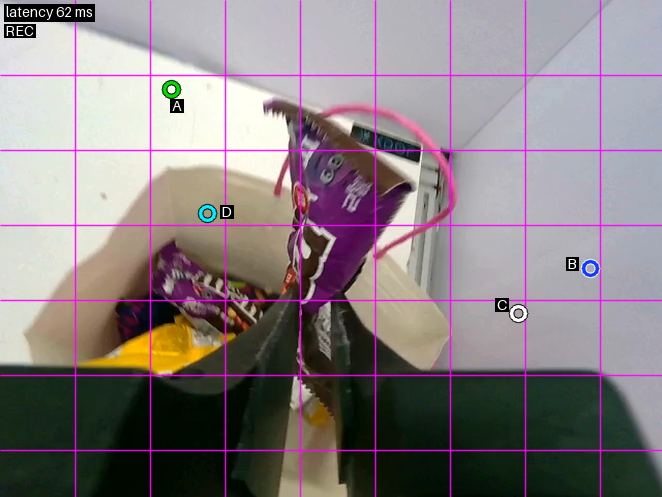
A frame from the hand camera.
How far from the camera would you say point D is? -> That's 10.8 inches.
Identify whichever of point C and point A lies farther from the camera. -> Point A is deeper.
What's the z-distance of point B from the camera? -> 12.9 inches, roughly.
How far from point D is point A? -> Just about 13.8 inches.
